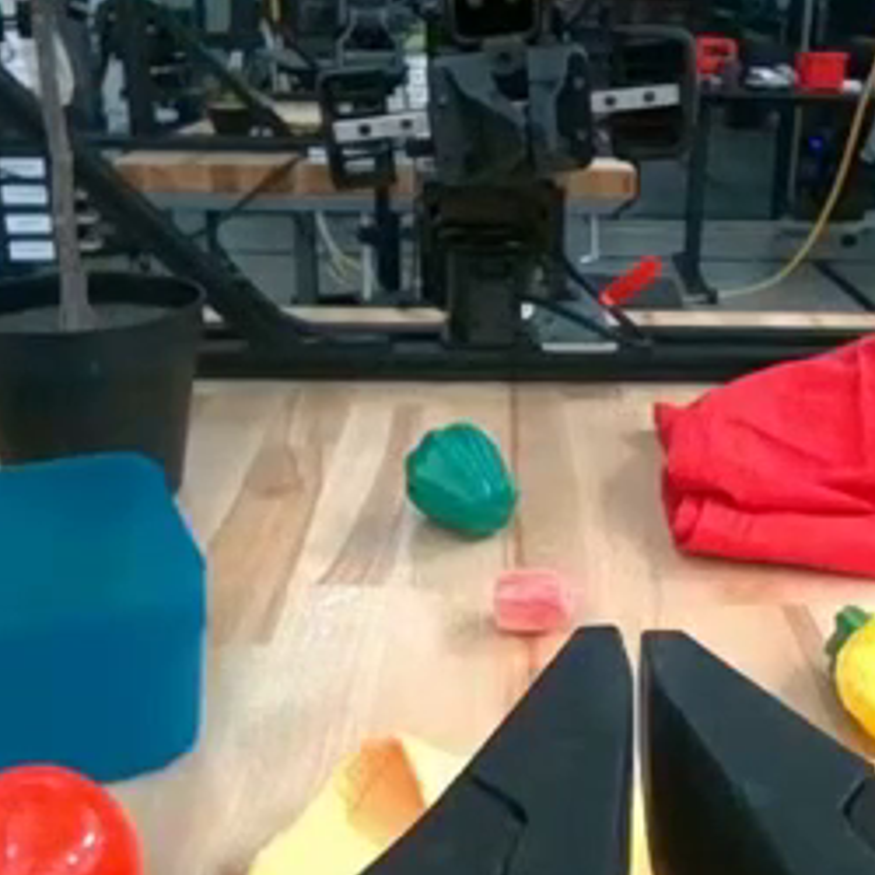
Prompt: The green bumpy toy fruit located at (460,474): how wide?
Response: 1.7 inches

